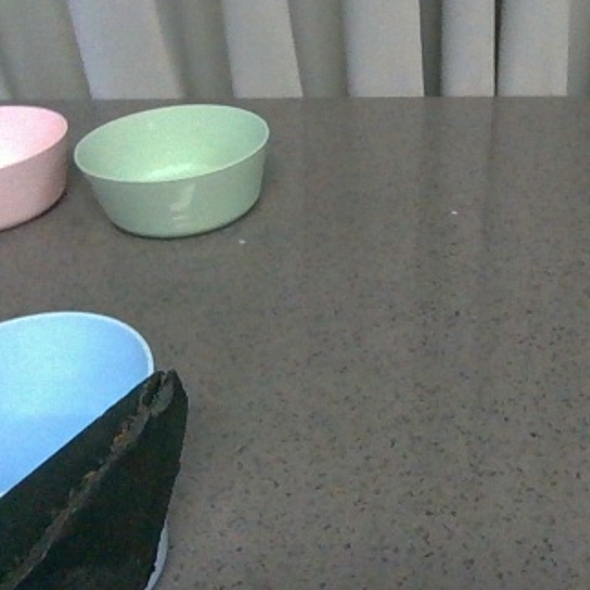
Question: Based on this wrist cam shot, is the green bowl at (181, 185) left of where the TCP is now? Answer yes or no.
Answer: Yes

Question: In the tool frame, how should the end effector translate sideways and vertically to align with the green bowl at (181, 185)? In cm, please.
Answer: Left 13.2 cm / down 11.8 cm

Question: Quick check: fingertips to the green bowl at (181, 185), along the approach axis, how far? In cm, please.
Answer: Roughly 29.0 cm

